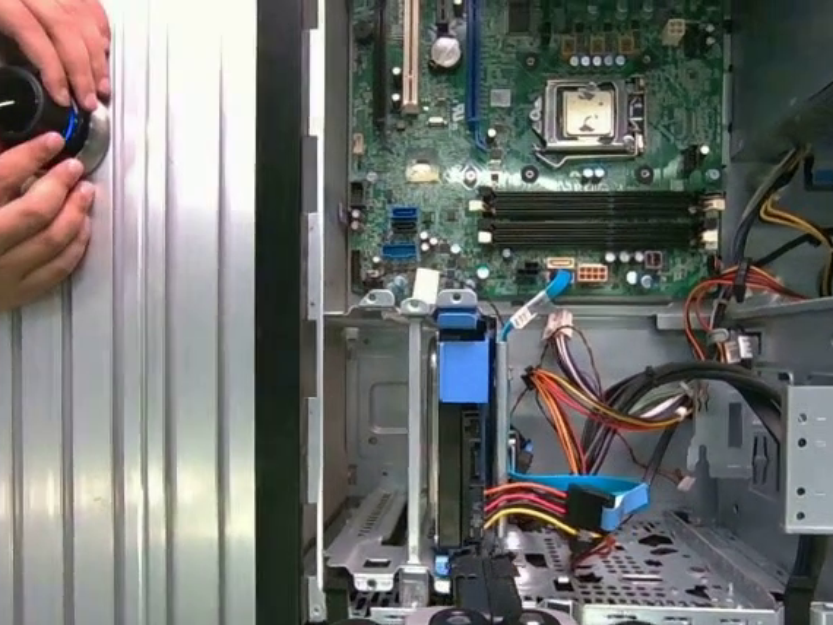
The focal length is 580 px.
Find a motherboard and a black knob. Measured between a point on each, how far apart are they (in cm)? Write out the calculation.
Motherboard: pixel (535, 139), depth ≈ 38.7 cm
Black knob: pixel (16, 108), depth ≈ 37.8 cm
Offset in the image plane ≈ 34.5 cm
Depth offset = 38.7 - 37.8 = 0.9 cm
Total distance = √(offset in the image plane² + depth offset²) = √(34.5² + 0.9²) = 34.5 cm
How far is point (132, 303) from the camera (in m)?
0.423
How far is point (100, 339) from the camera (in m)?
0.425
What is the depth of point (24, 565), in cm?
43.1
